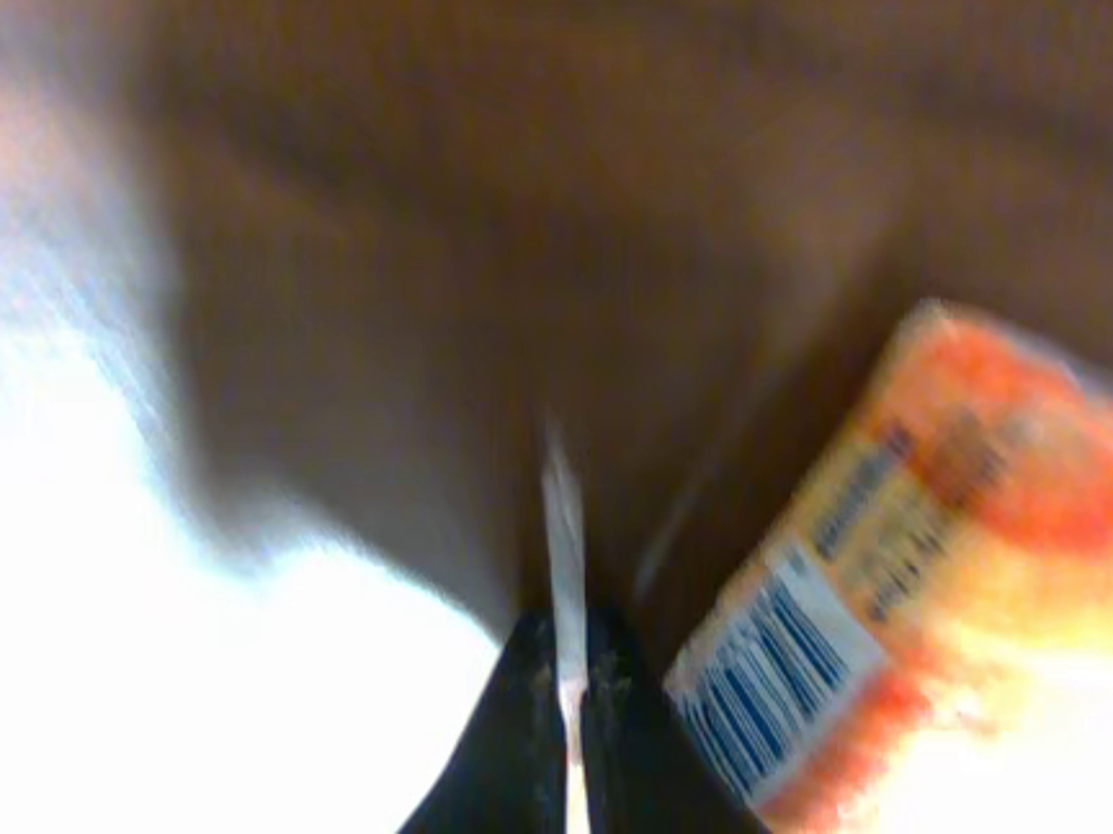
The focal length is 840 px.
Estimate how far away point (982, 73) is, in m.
0.074
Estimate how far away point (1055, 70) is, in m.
0.075
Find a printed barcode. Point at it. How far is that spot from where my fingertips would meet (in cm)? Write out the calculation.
Where the fingertips would meet: pixel (539, 673), depth ≈ 9.5 cm
Printed barcode: pixel (758, 704), depth ≈ 8.2 cm
Ahead = object depth - fingertip depth = 8.2 - 9.5 = -1.3 cm
Right of the fingertips ≈ 2.2 cm
Down from the fingertips ≈ -0.1 cm
Straight-line distance = √(ahead² + right² + down²) = √((-1.3)² + 2.2² + (-0.1)²) = 2.6 cm
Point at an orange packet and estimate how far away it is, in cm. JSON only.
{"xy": [1031, 639], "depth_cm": 7.5}
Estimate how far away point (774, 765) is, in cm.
7.9
